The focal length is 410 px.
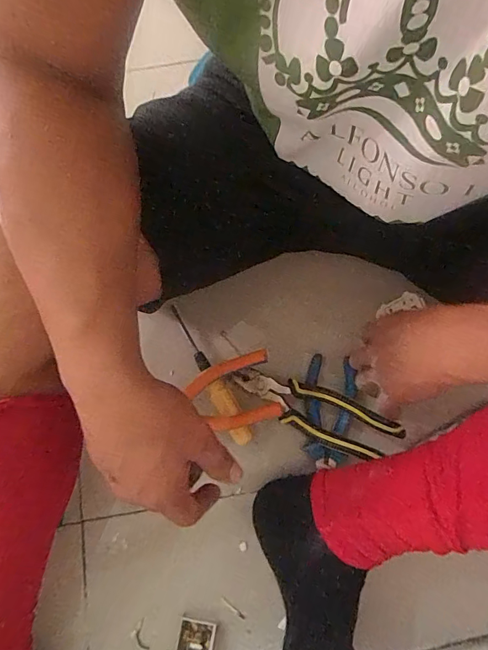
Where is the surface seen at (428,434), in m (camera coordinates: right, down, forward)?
(0.213, 0.127, 0.468)

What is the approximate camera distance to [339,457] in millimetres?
449

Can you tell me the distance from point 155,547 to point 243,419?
0.583 ft

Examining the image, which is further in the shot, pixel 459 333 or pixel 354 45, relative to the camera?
pixel 459 333

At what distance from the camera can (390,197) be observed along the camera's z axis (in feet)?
1.010

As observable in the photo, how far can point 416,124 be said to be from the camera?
9.92 inches

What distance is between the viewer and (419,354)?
32.8cm

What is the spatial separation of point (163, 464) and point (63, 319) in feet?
0.398

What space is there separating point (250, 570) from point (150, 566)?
111 mm

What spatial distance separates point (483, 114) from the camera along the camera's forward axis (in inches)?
8.31

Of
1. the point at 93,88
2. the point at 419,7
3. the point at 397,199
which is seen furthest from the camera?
the point at 397,199

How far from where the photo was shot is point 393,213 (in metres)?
0.326

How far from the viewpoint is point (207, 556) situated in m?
0.449

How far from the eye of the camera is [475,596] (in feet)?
1.395

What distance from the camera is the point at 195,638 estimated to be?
413 millimetres

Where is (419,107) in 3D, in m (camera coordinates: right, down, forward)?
(0.105, -0.129, 0.246)

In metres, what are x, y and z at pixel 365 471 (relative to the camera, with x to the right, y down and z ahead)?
(0.111, 0.134, 0.372)

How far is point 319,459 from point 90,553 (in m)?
0.274

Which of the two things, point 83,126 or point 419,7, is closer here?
point 419,7

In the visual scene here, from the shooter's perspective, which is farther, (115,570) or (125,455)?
(115,570)

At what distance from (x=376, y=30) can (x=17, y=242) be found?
248 mm

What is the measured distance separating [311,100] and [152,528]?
447 mm

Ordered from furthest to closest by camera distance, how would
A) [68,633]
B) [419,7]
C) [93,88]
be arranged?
[68,633] > [93,88] > [419,7]
